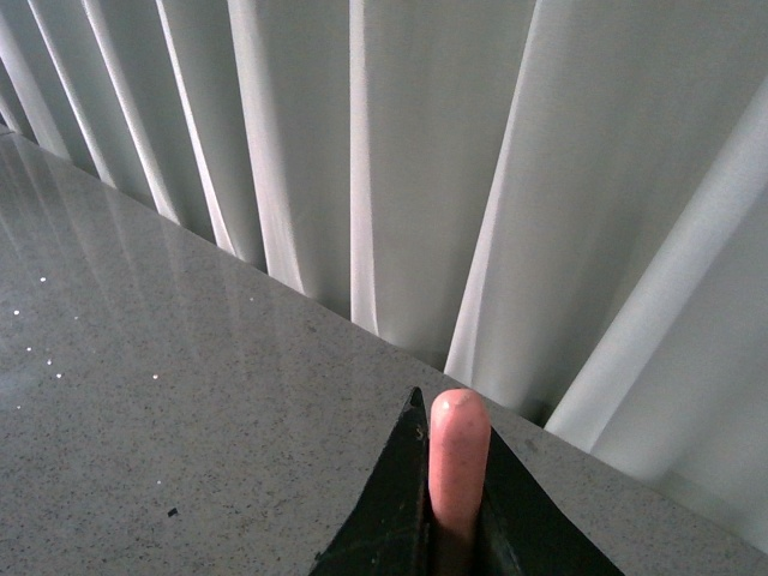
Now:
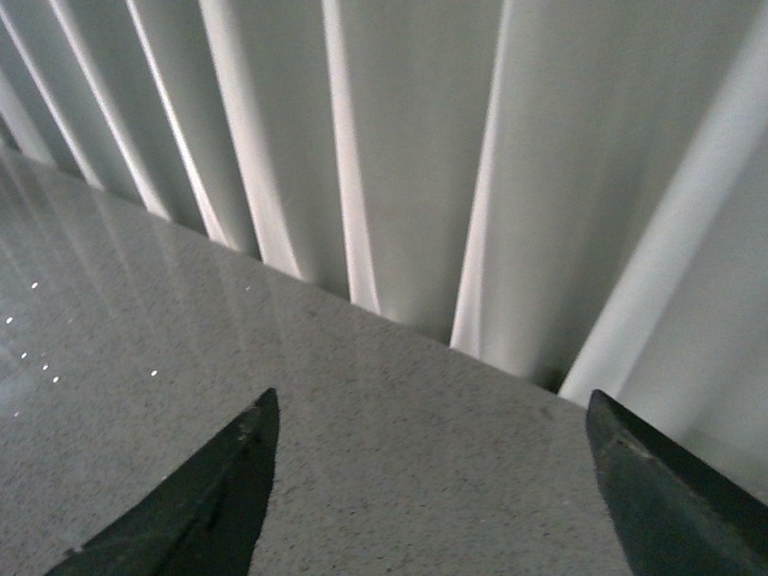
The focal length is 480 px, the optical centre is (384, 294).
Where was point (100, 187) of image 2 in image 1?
[113, 186]
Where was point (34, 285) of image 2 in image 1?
[42, 279]
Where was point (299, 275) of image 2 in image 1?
[302, 291]
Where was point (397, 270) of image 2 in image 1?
[399, 295]
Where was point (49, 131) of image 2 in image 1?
[67, 127]
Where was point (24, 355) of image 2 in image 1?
[29, 349]
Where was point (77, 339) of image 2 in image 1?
[81, 336]
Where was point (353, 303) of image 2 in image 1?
[353, 322]
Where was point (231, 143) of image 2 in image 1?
[247, 158]
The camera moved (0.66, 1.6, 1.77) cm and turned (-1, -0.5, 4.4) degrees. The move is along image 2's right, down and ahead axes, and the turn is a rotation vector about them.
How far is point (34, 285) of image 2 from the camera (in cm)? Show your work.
Same point in image 1: (42, 279)
Lens distortion: small
With the camera's turn undone = (42, 279) rotated by (1, 0.5, -4.4) degrees = (48, 297)
Disparity in x = 48 - 34 = 14 px
Pixels from centre = 48 - 384 = -336 px
Depth = (focal length * move right - pixels from centre * move ahead) / disparity = (480 * 0.66 - (-336) * 1.77) / 14 = (316.8 - (-594.72)) / 14 = 911.52 / 14 = 65.1 cm
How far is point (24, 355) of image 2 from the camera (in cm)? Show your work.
Same point in image 1: (29, 349)
Lens distortion: small
With the camera's turn undone = (29, 349) rotated by (1, 0.5, -4.4) degrees = (41, 367)
Disparity in x = 41 - 24 = 17 px
Pixels from centre = 41 - 384 = -343 px
Depth = (focal length * move right - pixels from centre * move ahead) / disparity = (480 * 0.66 - (-343) * 1.77) / 17 = (316.8 - (-607.11)) / 17 = 923.91 / 17 = 54.3 cm
